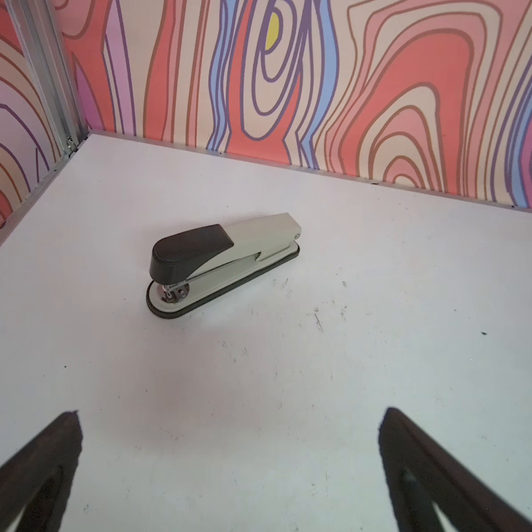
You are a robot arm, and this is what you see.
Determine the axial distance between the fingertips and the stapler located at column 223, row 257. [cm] about 15.8 cm
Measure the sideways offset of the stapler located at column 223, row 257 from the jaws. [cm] 0.3 cm to the right
